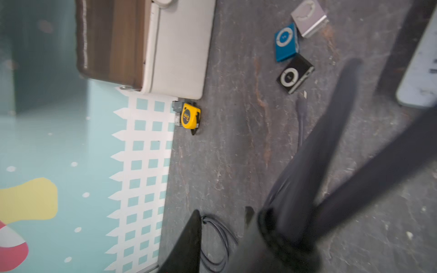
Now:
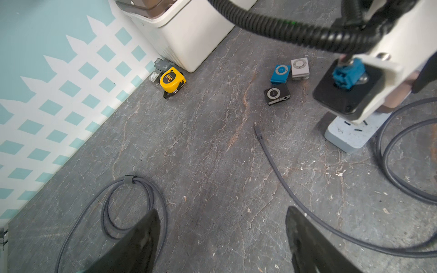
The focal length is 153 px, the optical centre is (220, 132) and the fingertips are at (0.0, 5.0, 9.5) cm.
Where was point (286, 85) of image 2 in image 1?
[299, 54]
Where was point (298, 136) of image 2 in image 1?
[348, 118]
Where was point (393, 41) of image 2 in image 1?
out of view
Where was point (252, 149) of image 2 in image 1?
[292, 157]
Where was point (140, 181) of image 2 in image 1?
[209, 221]
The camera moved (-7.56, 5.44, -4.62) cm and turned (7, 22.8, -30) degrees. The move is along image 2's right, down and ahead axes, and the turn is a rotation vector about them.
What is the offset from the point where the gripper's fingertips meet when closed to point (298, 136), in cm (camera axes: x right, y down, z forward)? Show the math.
In image 1: (348, 118)
Lens distortion: small
Without the rotation = (348, 118) rotated by (-7, -22.8, 30) degrees = (258, 177)
Disparity in y = 177 - 136 = 41 px
Pixels from centre = 177 - 132 = 45 px
Depth = (focal length × move down - pixels from centre × move ahead) / disparity = (153 × 5.44 - 45 × (-4.62)) / 41 = (832.32 - (-207.9)) / 41 = 1040.22 / 41 = 25.4 cm
Right of the camera = (x - centre x) × depth / focal length = (298 - 220) × 25.4 / 153 = 12.9 cm
Down from the camera = (y - centre y) × depth / focal length = (136 - 132) × 25.4 / 153 = 0.7 cm
From the fingertips = (right, down, depth) - fingertips = (12.9, 0.7, 25.4) - (0.0, 5.0, 9.5) = (12.9, -4.3, 15.9) cm
If I closed now, would that point be between the fingertips? no
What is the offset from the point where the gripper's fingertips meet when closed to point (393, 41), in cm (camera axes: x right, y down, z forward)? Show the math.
In image 1: out of view, so can't triangulate
Depth ≈ 9.4 cm
Right of the camera ≈ 10.6 cm
Down from the camera ≈ -5.3 cm
From the fingertips = (right, down, depth) - fingertips = (10.6, -5.3, 9.4) - (0.0, 5.0, 9.5) = (10.6, -10.3, -0.1) cm
If I closed now, would that point be between the fingertips? no
